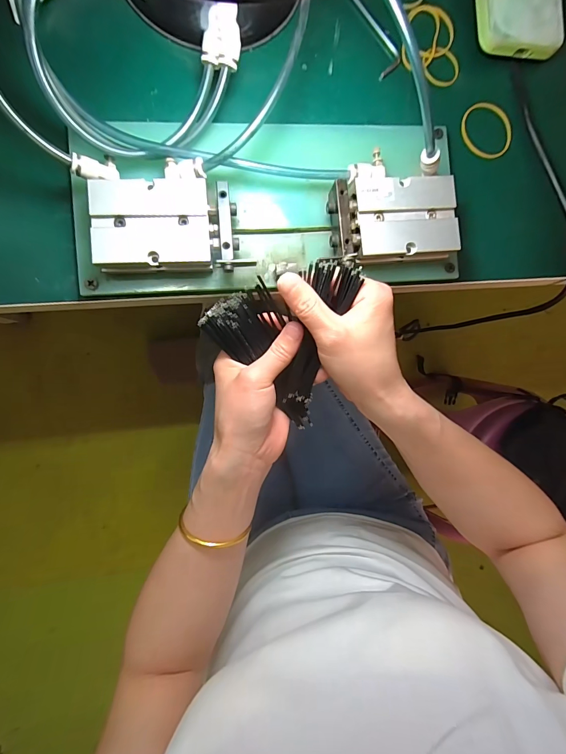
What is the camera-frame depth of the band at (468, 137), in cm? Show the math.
Edge pixels: (486, 102), (486, 160)
Physical span across the line of sight ≈ 4.9 cm
Apparent span = 160 - 102 = 58 px
Focal length ≈ 340 px
Depth = focal length · physical span / apparent span = 340 · 4.9 / 58 = 28.7 cm
